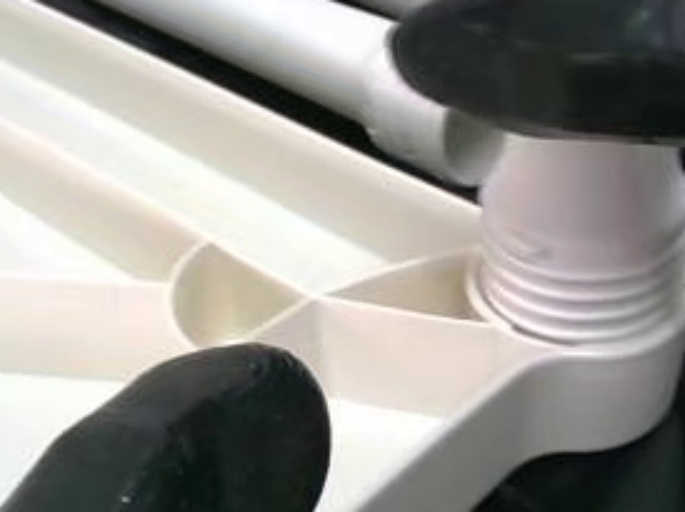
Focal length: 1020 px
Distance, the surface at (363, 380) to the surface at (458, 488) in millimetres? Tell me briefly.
39 mm
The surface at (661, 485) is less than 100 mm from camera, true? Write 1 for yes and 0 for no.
0
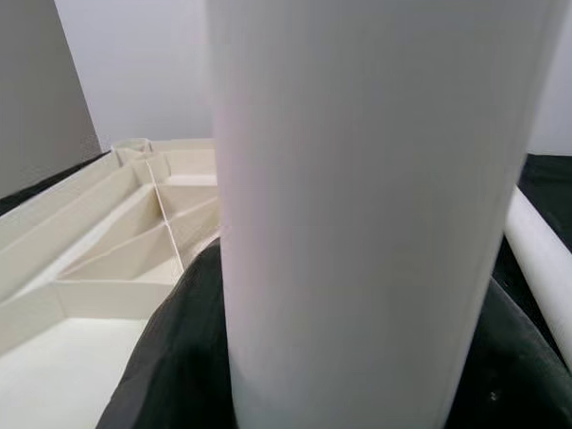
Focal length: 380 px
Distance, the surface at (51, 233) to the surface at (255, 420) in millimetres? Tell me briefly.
336 mm
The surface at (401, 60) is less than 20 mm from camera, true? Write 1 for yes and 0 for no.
0
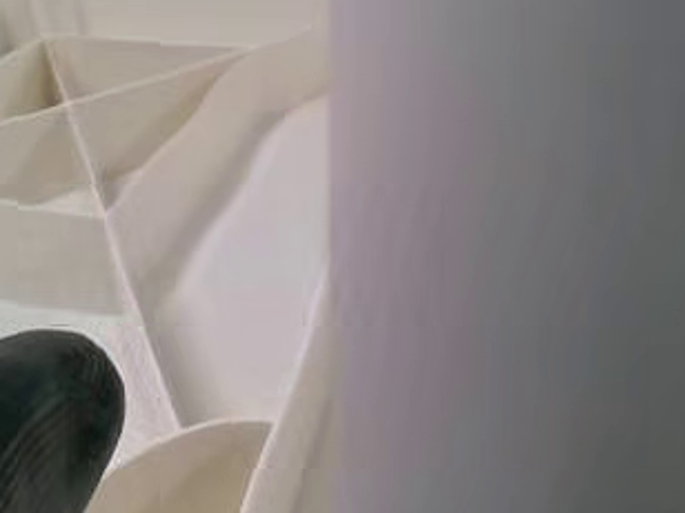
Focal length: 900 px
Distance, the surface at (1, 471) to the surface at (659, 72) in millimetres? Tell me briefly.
54 mm
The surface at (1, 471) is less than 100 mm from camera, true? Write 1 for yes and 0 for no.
1
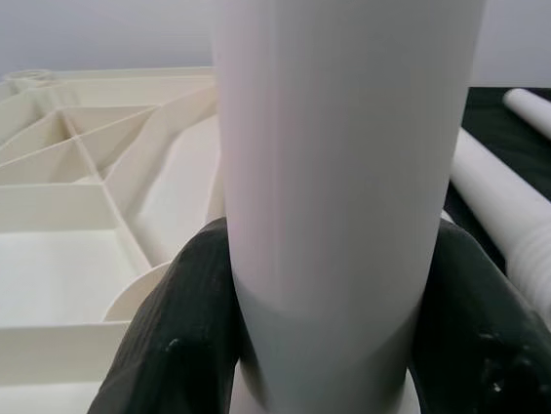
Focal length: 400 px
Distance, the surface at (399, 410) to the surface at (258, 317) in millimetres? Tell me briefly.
36 mm
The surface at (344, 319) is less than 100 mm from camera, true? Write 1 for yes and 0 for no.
1
